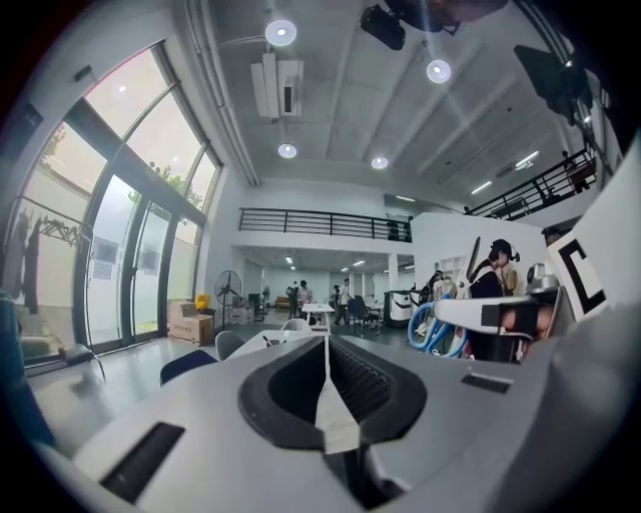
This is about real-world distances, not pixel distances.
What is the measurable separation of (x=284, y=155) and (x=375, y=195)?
11.068ft

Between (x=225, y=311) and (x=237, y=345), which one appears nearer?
(x=237, y=345)

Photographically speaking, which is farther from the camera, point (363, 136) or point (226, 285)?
point (363, 136)

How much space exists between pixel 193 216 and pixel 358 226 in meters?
4.58

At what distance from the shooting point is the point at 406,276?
641.2cm

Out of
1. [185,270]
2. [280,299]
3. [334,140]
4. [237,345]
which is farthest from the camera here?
[280,299]

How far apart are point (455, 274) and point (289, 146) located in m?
5.50

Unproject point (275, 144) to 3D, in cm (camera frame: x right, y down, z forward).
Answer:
(-160.2, -390.7, 432.3)

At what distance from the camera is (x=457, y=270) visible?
9.743 ft

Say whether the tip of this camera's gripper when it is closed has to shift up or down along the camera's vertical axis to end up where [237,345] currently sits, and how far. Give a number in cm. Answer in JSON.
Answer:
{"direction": "down", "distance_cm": 59.4}

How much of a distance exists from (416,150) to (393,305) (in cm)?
539.2

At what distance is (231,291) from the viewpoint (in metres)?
3.03

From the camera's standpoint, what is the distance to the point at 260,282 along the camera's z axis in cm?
681.1

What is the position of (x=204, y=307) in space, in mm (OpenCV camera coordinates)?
(-2611, 1068, 2766)

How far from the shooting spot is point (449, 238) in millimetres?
3293

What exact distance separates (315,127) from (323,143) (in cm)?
65.6

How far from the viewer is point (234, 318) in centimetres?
367.9

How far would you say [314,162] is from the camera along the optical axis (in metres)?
5.13

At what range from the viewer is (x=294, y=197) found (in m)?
4.86

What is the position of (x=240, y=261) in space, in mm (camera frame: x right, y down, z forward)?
(-2885, 74, 4942)

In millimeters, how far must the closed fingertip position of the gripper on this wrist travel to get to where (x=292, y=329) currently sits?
1680

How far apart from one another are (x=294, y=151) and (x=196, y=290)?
445.6 centimetres

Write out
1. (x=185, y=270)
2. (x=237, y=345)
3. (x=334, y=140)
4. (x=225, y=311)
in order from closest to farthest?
(x=237, y=345), (x=185, y=270), (x=225, y=311), (x=334, y=140)

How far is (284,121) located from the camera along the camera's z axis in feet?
11.66

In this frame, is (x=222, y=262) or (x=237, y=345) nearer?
(x=237, y=345)

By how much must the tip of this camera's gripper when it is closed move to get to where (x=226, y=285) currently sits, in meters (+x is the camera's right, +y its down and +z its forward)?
(-2.077, 0.511, 2.809)

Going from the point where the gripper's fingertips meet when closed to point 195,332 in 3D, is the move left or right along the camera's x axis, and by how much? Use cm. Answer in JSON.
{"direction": "left", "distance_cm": 215.6}
